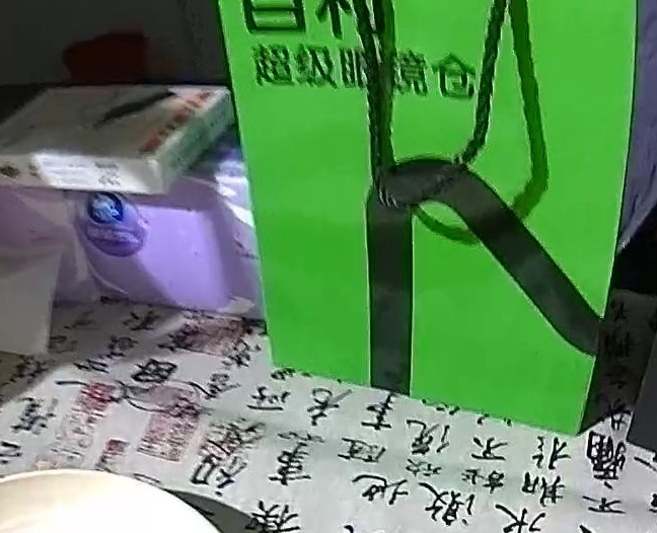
The distance from the camera to the spot at <382, 11> is 296 millimetres.
In this image, the depth of the spot at <362, 218> is roughly 354 millimetres.
The nearer to the camera, of the spot at <187, 76> and the spot at <95, 502>, is the spot at <95, 502>.
Of the spot at <192, 235> and the spot at <374, 143>, the one with the larger depth is the spot at <192, 235>.
